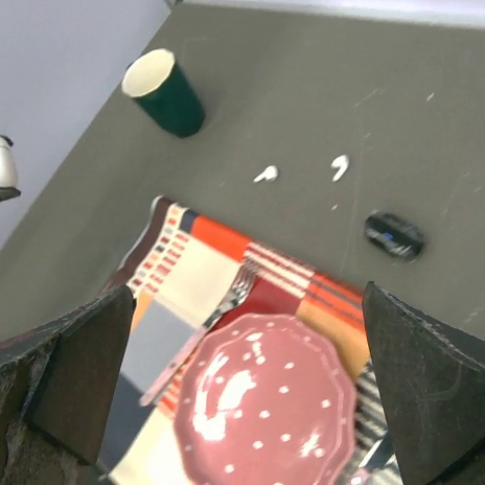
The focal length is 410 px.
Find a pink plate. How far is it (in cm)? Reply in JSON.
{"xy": [263, 417], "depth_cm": 41.8}
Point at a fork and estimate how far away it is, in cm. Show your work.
Location: (240, 289)
Edge pixels: (154, 401), (256, 264)
Span in the image = sqrt((256 - 154)**2 + (401 - 264)**2) = 171 px
Actual span ~ 20.2 cm
Distance from the camera = focal length * actual span / span in the image = 410 * 20.2 / 171 = 48.4 cm
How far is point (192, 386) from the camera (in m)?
0.455
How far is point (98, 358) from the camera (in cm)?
11.4
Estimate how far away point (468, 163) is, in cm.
45.9
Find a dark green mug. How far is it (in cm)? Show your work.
Location: (155, 82)
Edge pixels: (140, 58), (184, 136)
Span in the image = sqrt((184 - 140)**2 + (136 - 58)**2) = 90 px
Actual span ~ 12.5 cm
Distance from the camera = focal length * actual span / span in the image = 410 * 12.5 / 90 = 56.9 cm
